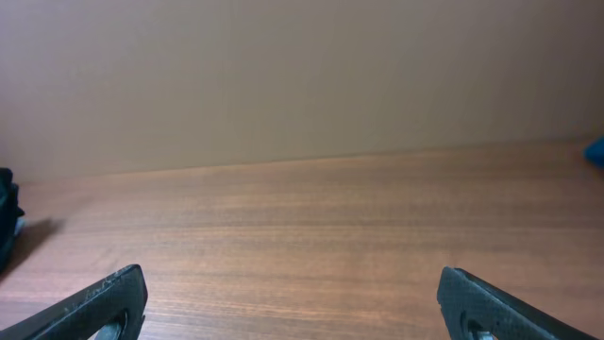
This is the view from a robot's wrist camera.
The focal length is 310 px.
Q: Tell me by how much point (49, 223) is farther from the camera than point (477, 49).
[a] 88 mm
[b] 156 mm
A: a
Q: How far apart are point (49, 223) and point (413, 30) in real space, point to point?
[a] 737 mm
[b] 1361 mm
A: a
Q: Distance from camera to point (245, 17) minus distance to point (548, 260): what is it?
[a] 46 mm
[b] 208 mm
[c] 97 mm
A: b
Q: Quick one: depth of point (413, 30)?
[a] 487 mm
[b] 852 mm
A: a
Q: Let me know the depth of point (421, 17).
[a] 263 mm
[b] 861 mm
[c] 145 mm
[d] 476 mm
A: d
